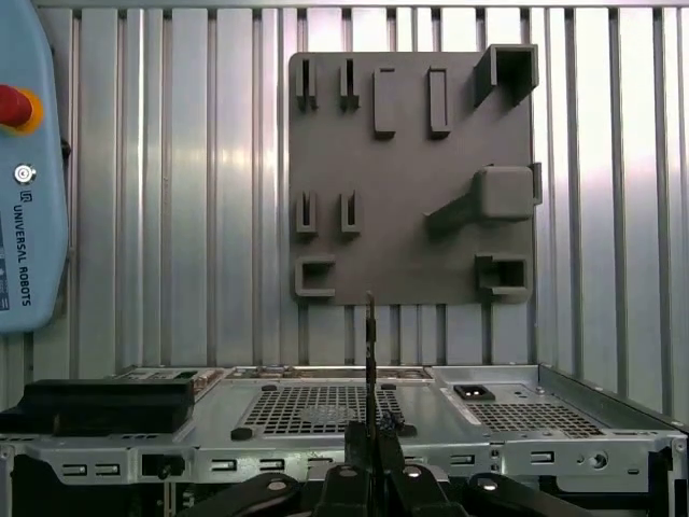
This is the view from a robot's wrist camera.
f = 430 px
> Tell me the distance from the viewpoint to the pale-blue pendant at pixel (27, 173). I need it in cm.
32.8 centimetres.
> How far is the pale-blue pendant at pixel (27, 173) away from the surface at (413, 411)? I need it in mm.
336 millimetres.
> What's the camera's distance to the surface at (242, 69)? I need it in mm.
369 millimetres.
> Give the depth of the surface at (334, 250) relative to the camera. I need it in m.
0.360 metres.
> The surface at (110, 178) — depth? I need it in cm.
36.4 centimetres.
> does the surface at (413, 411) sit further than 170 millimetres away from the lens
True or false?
True.
